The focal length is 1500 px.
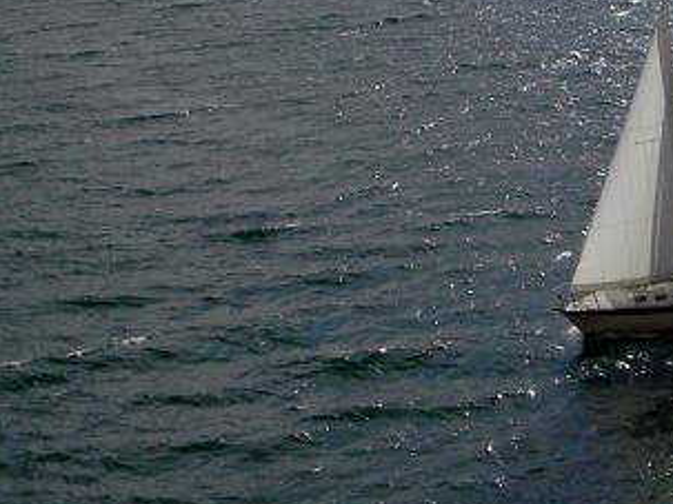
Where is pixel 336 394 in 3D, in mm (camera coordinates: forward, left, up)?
(65438, -12, -6181)

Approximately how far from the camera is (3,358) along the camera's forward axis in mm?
68726

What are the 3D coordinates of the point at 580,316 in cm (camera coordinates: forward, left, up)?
(6724, -1104, -292)

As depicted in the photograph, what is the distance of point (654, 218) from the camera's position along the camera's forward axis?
228ft

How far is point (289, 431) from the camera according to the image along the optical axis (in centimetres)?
6295

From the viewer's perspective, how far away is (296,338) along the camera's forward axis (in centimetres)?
6980

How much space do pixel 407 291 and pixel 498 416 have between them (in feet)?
37.9

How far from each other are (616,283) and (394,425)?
13.9 metres

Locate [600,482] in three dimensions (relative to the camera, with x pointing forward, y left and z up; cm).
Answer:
(5894, -1046, -916)

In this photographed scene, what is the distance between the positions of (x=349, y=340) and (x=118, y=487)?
45.9 ft

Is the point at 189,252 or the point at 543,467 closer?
the point at 543,467

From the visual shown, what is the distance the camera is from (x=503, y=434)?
204 ft

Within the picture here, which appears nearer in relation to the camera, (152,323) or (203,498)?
(203,498)

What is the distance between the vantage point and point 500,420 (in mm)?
63181

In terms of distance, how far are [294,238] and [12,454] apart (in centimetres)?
2198

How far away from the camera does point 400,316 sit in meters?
71.2

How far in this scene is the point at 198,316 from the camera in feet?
236

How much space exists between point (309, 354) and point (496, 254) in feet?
43.2

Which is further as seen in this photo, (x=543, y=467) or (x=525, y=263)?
(x=525, y=263)

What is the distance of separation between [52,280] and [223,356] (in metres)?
11.6

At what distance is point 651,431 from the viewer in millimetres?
61908
